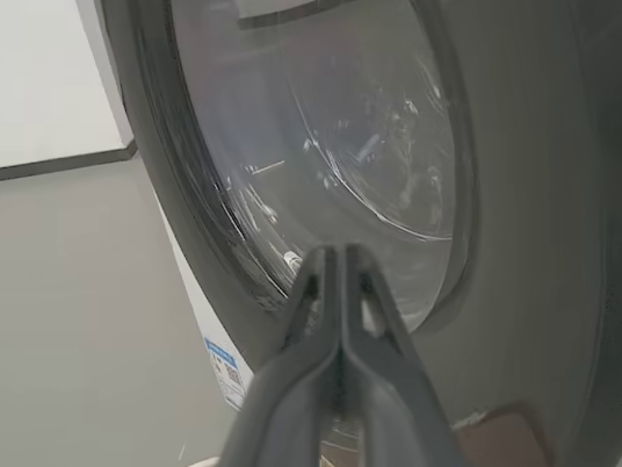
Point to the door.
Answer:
[565, 102]

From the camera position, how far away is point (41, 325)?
1.080m

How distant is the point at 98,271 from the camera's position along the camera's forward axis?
1.208 meters

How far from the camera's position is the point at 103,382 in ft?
2.981

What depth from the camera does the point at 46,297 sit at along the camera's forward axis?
1153mm

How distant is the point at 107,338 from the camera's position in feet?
3.346
